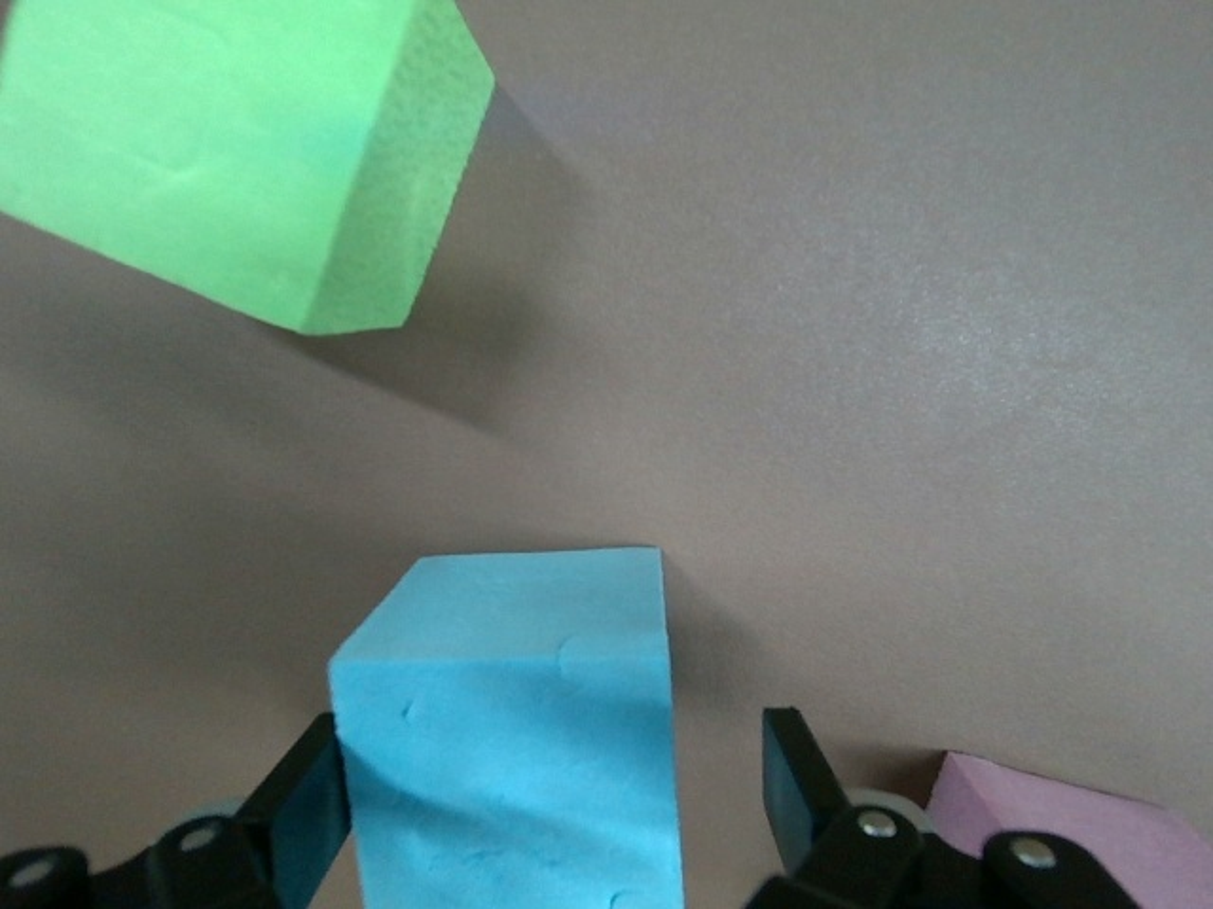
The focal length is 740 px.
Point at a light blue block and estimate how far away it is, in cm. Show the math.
Pixel: (503, 705)
Endpoints: (342, 745), (671, 726)
Apparent size = √((671 − 342)² + (745 − 726)²) = 330 px
Actual size ≈ 5.8 cm
Depth = focal length × actual size / apparent size = 740 × 5.8 / 330 = 13.0 cm
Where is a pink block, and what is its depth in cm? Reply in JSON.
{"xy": [1160, 860], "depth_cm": 17.4}
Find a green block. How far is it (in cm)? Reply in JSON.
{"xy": [262, 152], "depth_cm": 11.4}
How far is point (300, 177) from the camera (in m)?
0.114
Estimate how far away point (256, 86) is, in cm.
11.2
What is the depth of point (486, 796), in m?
0.129
